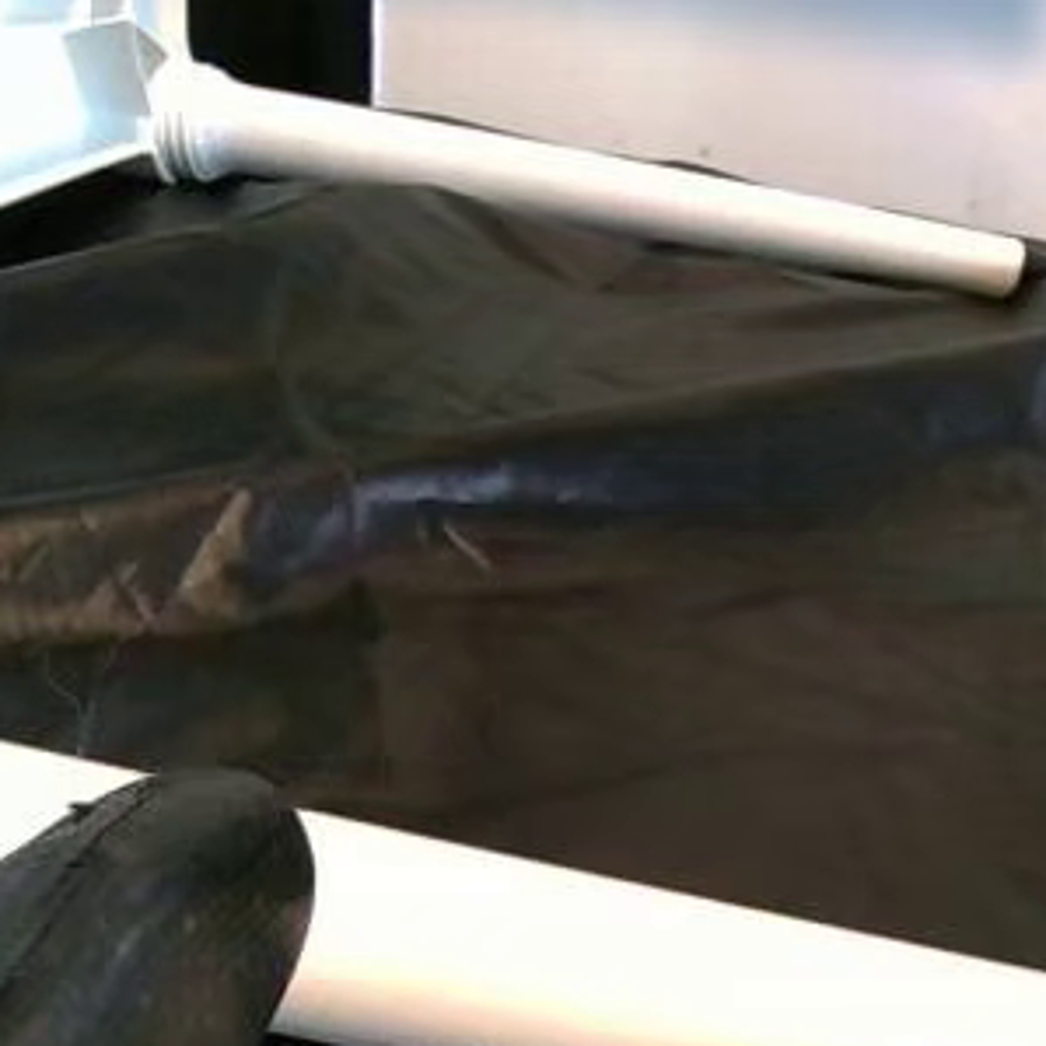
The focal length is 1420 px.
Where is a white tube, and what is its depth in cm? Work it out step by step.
Pixel: (225, 124)
Endpoints: (154, 116), (1020, 242)
Size in pixels = √((1020 - 154)² + (242 - 116)²) = 875 px
Physical size ≈ 33.2 cm
Depth = focal length · physical size / size in pixels = 1420 · 33.2 / 875 = 53.9 cm
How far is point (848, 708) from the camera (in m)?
0.265
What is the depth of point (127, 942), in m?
0.070
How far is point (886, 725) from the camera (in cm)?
26.0
